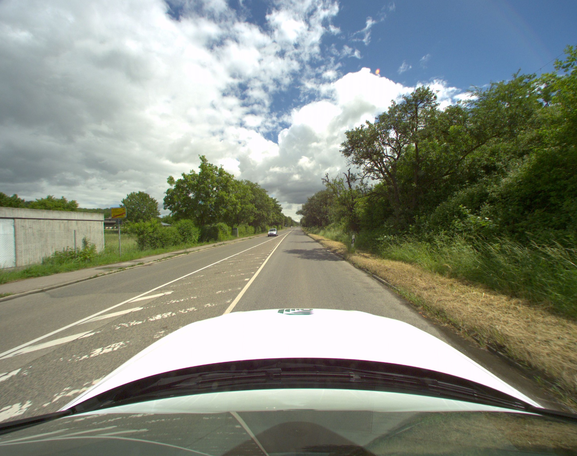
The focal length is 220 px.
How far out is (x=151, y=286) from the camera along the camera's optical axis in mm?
5927

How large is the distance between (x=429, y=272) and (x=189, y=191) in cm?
2519

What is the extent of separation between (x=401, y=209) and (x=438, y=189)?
7.59ft

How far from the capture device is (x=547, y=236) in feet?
16.6

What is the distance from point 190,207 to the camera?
24315 mm

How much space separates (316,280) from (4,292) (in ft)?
29.6

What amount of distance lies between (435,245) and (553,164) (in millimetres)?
3961

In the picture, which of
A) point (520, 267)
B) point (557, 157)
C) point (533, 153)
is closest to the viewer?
point (520, 267)

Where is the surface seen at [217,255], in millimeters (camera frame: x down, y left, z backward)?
(1727, 4479, -12897)

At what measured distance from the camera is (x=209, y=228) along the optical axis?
97.3ft

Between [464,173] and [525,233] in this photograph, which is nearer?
[525,233]

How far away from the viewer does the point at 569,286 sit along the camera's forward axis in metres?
3.60

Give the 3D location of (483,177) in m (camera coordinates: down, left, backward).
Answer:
(-2.39, -9.44, -10.69)

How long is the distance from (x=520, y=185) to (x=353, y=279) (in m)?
6.39

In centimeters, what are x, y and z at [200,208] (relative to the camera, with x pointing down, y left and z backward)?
(-206, 1048, -2463)

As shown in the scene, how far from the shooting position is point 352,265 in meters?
8.55

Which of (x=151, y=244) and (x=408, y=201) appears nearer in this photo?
(x=408, y=201)

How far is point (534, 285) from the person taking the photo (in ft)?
13.9

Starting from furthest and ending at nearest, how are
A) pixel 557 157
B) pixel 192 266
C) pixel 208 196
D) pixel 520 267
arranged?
pixel 208 196
pixel 192 266
pixel 557 157
pixel 520 267

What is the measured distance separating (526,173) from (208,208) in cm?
2426

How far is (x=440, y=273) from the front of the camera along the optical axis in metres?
6.47

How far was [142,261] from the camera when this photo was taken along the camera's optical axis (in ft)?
40.0

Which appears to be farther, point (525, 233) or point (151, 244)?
point (151, 244)
